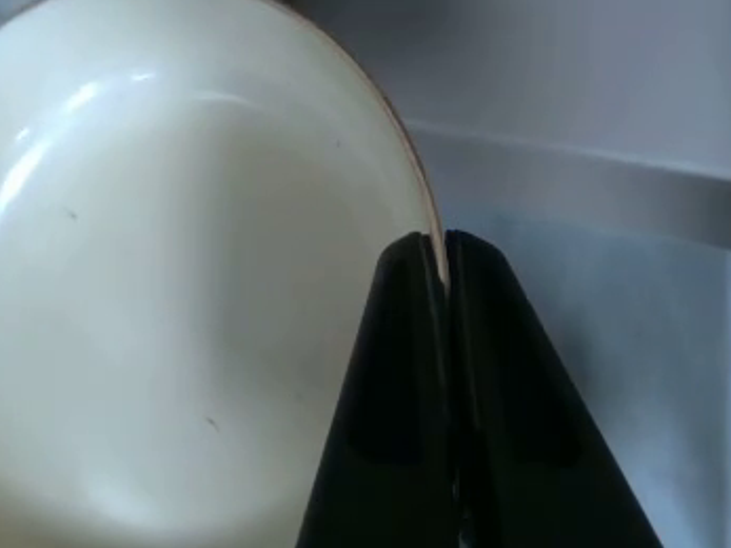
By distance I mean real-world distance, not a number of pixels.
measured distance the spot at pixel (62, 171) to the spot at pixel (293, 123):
0.066 m.
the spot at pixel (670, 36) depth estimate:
0.414 m.
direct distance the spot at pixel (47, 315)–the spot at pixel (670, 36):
0.388 m.
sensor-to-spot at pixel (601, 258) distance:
0.766 m.
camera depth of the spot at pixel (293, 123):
0.169 m.
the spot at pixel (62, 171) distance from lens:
0.185 m.
